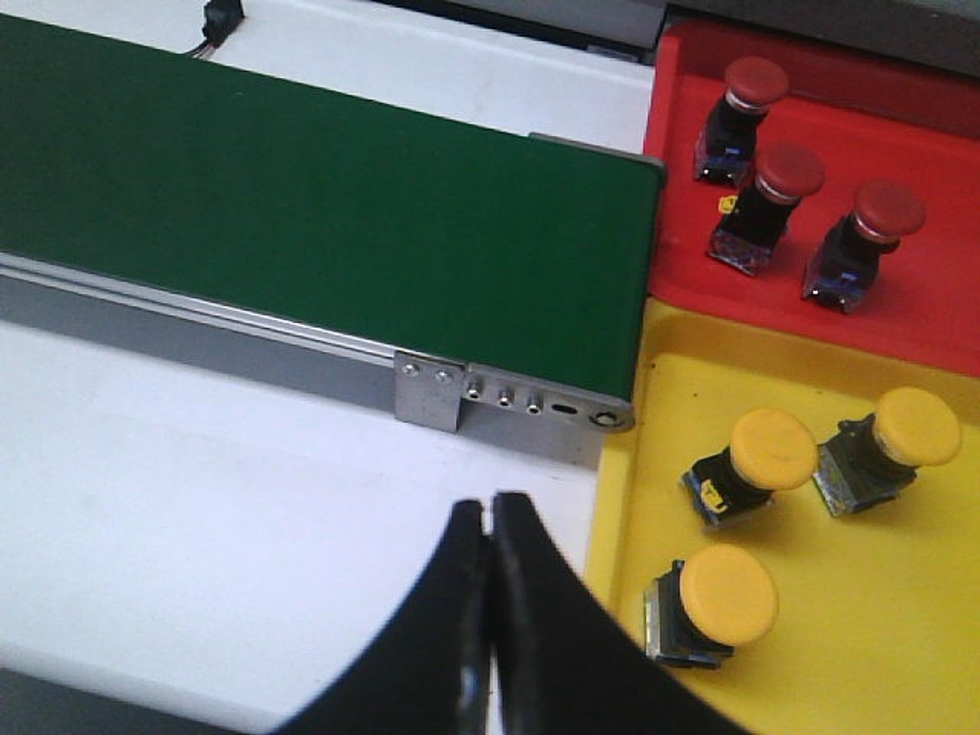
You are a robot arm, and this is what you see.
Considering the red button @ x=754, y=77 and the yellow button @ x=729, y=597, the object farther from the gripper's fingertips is the red button.
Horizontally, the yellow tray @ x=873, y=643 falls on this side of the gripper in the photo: right
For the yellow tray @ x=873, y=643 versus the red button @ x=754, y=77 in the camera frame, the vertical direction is down.
